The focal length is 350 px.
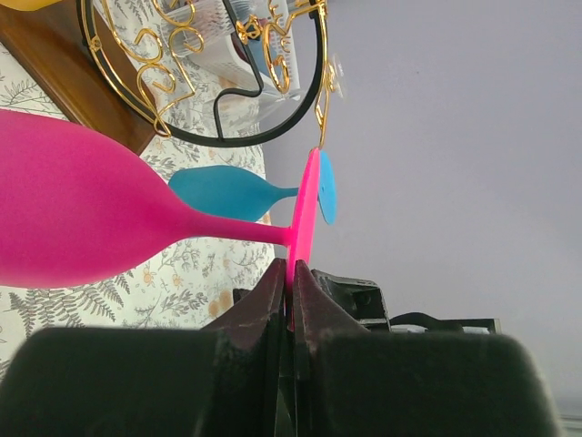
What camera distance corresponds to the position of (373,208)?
2.785 feet

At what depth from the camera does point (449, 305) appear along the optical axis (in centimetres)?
80.0

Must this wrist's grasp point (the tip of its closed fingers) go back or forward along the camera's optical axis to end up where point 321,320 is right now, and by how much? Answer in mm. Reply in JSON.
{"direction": "back", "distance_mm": 65}

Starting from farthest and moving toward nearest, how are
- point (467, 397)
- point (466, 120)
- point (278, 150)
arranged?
point (278, 150), point (466, 120), point (467, 397)

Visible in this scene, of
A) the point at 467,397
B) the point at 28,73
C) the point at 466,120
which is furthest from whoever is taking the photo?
the point at 466,120

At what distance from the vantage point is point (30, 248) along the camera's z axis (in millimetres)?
102

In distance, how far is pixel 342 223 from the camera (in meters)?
0.875

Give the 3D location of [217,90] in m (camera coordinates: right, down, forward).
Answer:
(-0.149, -0.262, 0.697)

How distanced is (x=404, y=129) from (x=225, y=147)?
0.510m

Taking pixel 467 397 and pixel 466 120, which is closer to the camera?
pixel 467 397

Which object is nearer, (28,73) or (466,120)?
(28,73)

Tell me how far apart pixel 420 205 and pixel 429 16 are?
1.400ft

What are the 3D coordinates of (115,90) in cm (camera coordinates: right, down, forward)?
(-21.4, -16.0, 42.2)

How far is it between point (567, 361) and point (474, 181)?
420 millimetres

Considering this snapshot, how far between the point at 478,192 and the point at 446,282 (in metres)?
0.213

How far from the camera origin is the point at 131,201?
0.390 feet

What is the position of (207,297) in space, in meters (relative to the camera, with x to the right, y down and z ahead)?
(-0.141, 0.122, 0.585)

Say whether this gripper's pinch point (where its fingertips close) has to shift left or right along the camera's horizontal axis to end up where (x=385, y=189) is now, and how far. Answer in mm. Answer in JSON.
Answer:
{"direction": "right", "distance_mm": 222}

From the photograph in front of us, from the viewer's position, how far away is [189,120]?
59.7 cm

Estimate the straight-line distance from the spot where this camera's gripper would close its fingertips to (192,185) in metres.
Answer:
0.248

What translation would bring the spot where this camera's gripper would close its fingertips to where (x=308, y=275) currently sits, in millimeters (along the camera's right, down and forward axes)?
(9, -1, -27)

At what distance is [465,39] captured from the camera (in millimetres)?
770

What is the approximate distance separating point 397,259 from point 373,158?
24.7 centimetres

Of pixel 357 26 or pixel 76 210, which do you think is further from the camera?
pixel 357 26

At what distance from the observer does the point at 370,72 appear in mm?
841

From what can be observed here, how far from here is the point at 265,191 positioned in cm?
37.0

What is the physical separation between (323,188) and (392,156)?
53.5 cm
